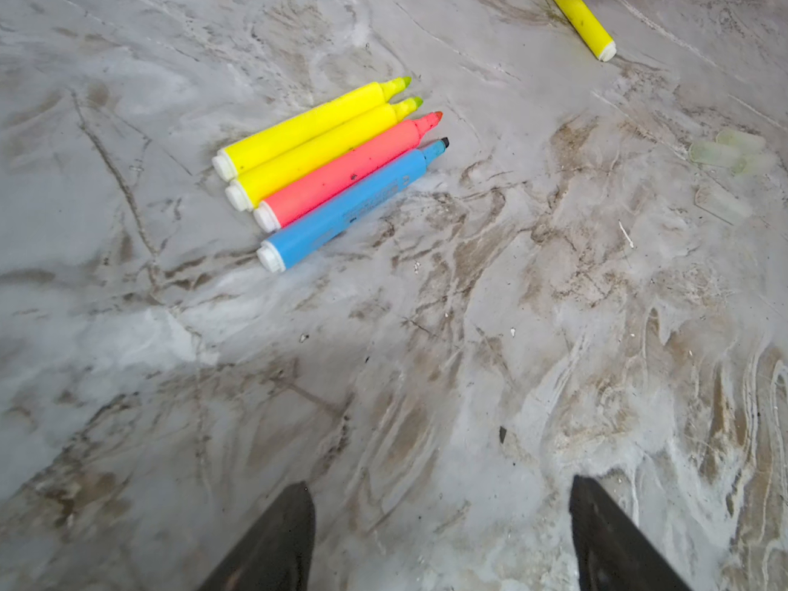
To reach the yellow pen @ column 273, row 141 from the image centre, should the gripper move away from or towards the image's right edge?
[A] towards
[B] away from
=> B
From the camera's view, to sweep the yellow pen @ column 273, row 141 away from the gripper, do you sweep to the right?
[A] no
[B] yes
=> A
